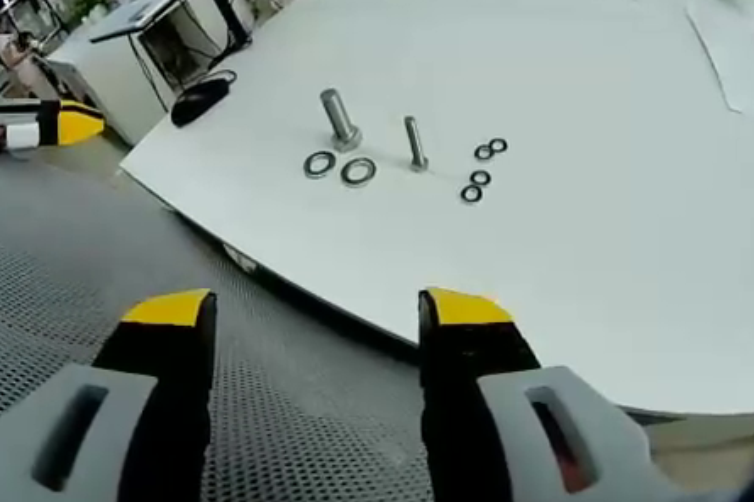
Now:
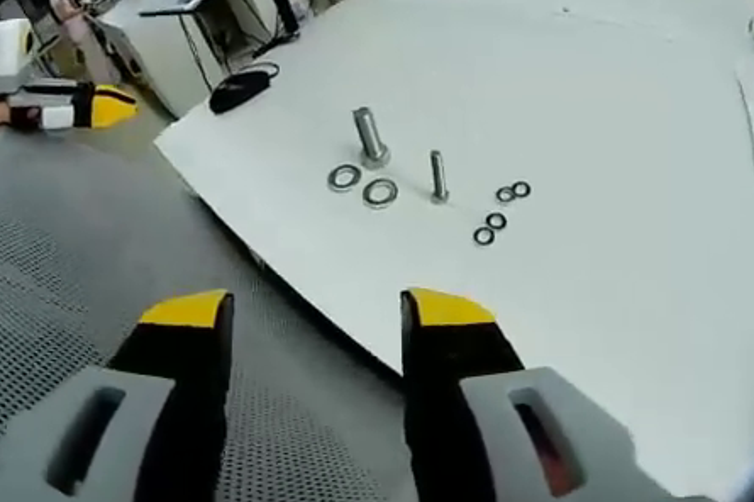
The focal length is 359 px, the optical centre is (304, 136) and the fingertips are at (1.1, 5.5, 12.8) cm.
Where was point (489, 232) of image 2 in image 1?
[476, 189]
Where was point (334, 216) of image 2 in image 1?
[314, 202]
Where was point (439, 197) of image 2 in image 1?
[419, 165]
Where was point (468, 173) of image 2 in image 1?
[443, 138]
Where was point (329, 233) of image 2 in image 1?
[312, 219]
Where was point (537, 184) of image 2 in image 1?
[513, 138]
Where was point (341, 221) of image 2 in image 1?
[322, 205]
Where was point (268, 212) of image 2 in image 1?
[246, 210]
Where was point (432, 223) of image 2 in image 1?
[415, 191]
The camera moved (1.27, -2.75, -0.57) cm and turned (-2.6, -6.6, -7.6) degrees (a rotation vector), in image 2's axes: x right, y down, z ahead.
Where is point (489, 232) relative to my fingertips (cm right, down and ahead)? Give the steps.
Match in image 1: (476, 189)
Lens distortion: too large to triangulate
Depth by eye ≈ 27.1 cm
Right of the camera ≈ 15.9 cm
Down from the camera ≈ 8.3 cm
From the fingertips = (right, down, depth) - fingertips = (15.9, 8.3, 27.1) - (1.1, 5.5, 12.8) = (14.8, 2.8, 14.3) cm
Would closing now pinch that exact spot? no
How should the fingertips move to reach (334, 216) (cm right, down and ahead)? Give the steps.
Match in image 1: (314, 202)
Lens distortion: small
Corrected for the turn = (314, 202) rotated by (2.6, 6.6, 7.6) degrees = (348, 189)
Shift in y = 189 - 216 = -27 px
Pixels from centre = 189 - 136 = 53 px
Depth = (focal length · move down - pixels from centre · move ahead) / shift = (359 · (-2.75) - 53 · (-0.57)) / (-27) = (-987.25 - (-30.21)) / (-27) = -957.04 / (-27) = 35.4 cm
Right of the camera = (x - centre x) · depth / focal length = (334 - 304) · 35.4 / 359 = 3.0 cm
Down from the camera = (y - centre y) · depth / focal length = (216 - 136) · 35.4 / 359 = 7.9 cm
From the fingertips = (right, down, depth) - fingertips = (3.0, 7.9, 35.4) - (1.1, 5.5, 12.8) = (1.9, 2.4, 22.6) cm
Would closing now pinch that exact spot? no
